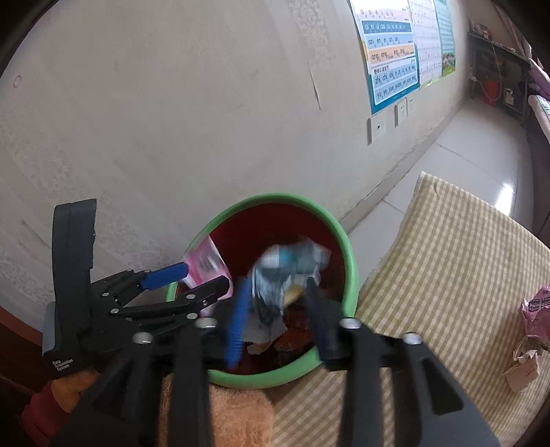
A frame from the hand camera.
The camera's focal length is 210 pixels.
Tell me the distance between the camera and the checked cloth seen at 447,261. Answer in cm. ~18.7 centimeters.
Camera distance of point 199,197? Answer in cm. ~37.2 centimeters.
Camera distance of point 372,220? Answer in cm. ~76.7 centimeters.
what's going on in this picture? a gripper is reaching over a round tub with some crinkly packets in it, next to a checked cloth by a plain wall.
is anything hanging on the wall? yep, some printed sheets
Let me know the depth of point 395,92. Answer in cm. ~49.8 centimeters.
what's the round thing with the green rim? it's a tub or bowl with a dark red inside.
